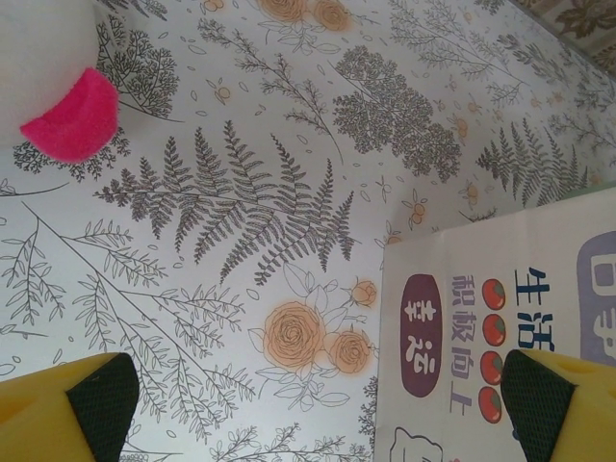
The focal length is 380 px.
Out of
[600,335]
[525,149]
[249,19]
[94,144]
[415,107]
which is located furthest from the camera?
[525,149]

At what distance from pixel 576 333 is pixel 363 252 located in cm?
13.9

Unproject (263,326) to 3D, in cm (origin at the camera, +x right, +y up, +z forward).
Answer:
(-2.9, -5.7, 22.5)

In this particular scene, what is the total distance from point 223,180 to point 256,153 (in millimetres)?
29

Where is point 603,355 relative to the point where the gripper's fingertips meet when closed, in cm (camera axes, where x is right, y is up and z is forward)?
(10.2, -1.0, 3.9)

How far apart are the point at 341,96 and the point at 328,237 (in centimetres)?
10.8

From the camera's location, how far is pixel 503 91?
35.7 cm

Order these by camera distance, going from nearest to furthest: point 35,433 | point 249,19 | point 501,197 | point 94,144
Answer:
point 35,433
point 94,144
point 249,19
point 501,197

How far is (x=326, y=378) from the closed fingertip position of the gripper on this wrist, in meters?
0.153

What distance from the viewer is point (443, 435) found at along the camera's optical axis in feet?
0.632

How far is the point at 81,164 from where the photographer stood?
0.661ft

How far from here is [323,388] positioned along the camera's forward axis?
23.3cm

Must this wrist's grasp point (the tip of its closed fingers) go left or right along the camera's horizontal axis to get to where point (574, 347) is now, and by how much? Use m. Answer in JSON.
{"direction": "right", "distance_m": 0.099}

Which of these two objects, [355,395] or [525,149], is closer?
[355,395]

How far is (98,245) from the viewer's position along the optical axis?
198mm

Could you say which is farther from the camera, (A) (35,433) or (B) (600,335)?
(B) (600,335)

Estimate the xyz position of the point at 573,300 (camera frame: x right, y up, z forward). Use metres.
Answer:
(0.102, -0.027, 0.145)

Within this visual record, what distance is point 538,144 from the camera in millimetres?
363

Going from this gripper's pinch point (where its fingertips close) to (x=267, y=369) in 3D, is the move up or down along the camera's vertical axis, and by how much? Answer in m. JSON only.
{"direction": "down", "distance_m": 0.047}

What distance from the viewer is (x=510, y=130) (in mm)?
350

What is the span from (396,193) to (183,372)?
0.187 meters

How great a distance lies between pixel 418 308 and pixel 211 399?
0.429 feet

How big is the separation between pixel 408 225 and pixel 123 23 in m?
0.230

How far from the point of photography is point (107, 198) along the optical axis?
0.668 ft

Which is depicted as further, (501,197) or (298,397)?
(501,197)

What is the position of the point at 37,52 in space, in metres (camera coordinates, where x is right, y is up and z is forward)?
(-0.104, 0.068, 0.140)

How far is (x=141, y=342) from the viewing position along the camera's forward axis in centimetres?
19.8
